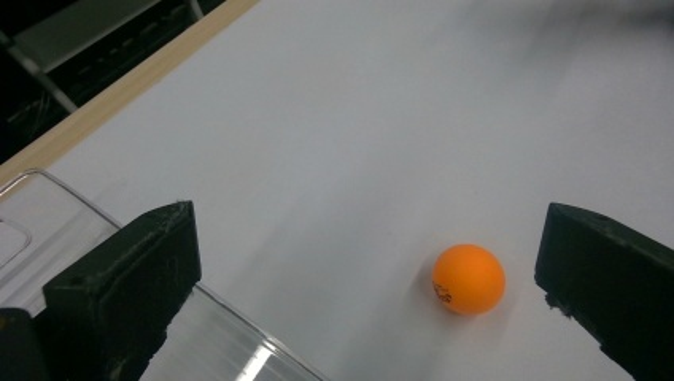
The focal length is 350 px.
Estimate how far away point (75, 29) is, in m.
1.397
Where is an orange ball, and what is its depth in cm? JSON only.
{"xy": [469, 275], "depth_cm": 18.3}
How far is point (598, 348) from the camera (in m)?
0.187
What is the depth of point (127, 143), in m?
0.341
